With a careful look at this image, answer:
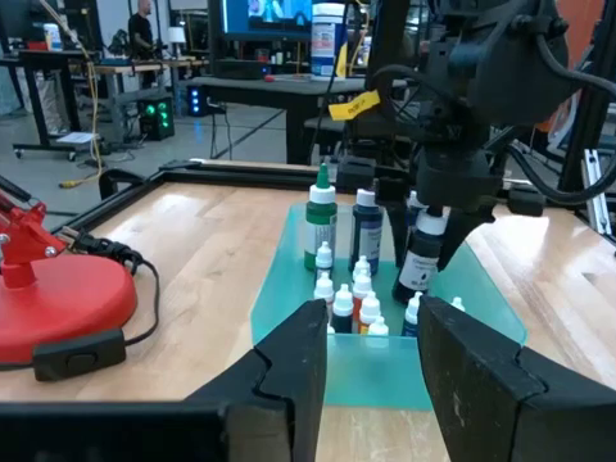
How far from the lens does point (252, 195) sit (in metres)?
0.730

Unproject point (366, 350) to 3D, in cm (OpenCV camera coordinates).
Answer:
(3.9, 8.0, 27.3)

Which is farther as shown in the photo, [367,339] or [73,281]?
[73,281]

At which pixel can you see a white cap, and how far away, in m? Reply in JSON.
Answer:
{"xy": [431, 222], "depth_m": 0.350}

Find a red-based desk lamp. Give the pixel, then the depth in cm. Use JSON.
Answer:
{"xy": [39, 302], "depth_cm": 36.7}

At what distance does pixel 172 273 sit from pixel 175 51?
444.0cm

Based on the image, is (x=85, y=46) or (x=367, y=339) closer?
(x=367, y=339)

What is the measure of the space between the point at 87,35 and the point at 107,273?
418.4 centimetres

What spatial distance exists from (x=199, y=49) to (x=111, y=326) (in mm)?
4707

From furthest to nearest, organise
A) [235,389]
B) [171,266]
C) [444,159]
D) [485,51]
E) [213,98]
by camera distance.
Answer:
1. [213,98]
2. [171,266]
3. [444,159]
4. [485,51]
5. [235,389]

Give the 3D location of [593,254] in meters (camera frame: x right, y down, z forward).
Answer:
(0.387, 0.032, 0.538)

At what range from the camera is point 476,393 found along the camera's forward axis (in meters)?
0.070

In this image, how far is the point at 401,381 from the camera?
0.924 ft

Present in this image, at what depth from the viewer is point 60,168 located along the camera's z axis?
3.532 meters

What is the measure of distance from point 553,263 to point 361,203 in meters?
0.289

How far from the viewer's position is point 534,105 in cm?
25.5

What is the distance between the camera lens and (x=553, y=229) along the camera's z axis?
24.52 inches

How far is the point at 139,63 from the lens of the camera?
3.759 metres

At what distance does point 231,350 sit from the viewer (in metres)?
0.356
